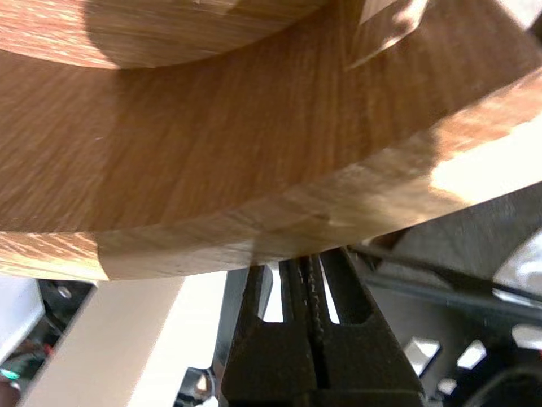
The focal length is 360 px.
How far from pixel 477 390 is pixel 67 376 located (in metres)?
0.283

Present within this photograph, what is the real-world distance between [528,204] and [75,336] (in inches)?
20.62

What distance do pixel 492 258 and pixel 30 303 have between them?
55.1 cm

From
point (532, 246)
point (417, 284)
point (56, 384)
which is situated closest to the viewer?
point (56, 384)

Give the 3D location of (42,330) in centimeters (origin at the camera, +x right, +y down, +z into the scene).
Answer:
(-19.7, 11.0, 29.9)

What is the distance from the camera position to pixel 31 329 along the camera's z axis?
0.960 feet

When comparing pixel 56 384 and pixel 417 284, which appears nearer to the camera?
pixel 56 384

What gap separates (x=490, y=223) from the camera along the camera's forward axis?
0.538 metres

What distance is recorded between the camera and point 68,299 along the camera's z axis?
11.39 inches

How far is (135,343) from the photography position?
18.2 cm

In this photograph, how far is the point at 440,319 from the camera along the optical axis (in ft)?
0.877

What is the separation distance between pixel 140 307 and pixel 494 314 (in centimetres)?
24.0

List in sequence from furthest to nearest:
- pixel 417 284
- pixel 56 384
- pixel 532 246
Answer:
pixel 532 246 → pixel 417 284 → pixel 56 384

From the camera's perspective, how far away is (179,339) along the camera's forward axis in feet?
0.734

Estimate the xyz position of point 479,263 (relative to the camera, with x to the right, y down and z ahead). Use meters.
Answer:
(0.301, 0.087, 0.544)

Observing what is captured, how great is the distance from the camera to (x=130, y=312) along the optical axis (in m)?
0.196

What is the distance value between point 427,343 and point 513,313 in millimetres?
62

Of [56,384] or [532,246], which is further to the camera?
[532,246]

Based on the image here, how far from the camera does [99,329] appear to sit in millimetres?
185

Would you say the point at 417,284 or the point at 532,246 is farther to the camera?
the point at 532,246

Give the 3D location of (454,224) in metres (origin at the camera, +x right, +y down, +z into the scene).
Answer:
(0.309, 0.035, 0.634)

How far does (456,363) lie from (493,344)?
0.030m

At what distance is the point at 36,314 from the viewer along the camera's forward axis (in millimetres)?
291
